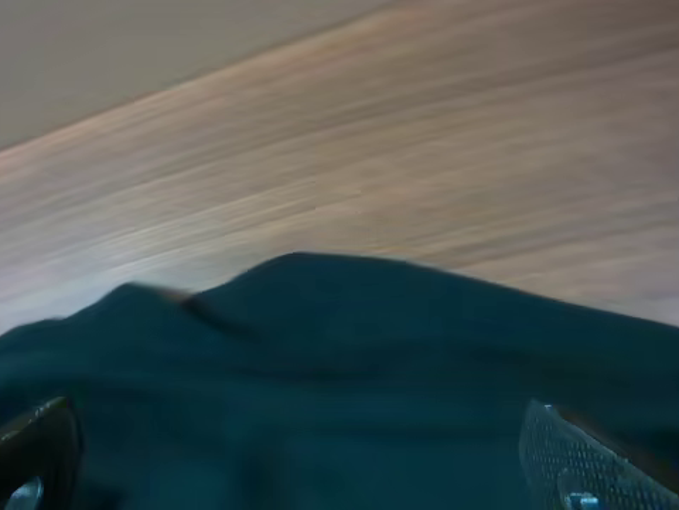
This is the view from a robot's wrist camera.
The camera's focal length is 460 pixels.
the dark green garment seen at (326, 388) lateral position vs fingertips (m; use signs: + is right) = +0.008
forward gripper travel left to the dark green garment (m) = 0.147
